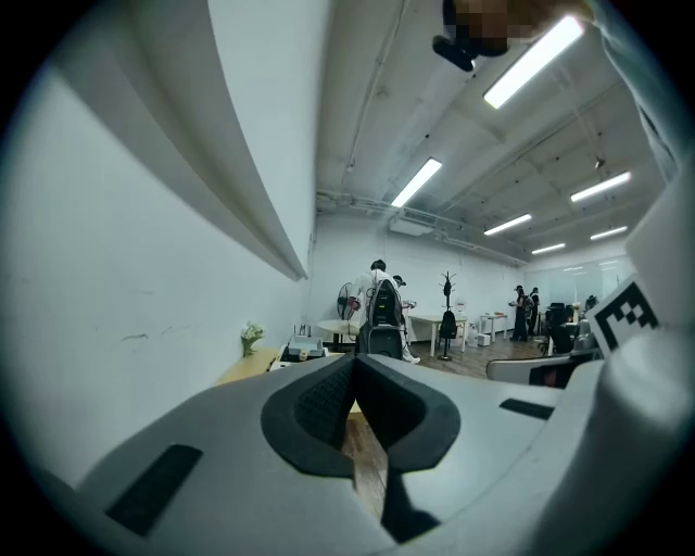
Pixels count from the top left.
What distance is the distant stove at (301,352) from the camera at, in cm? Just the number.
68.2
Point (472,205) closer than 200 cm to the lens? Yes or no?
No
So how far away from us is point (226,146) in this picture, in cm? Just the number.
28.6
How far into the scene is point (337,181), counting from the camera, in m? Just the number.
2.600
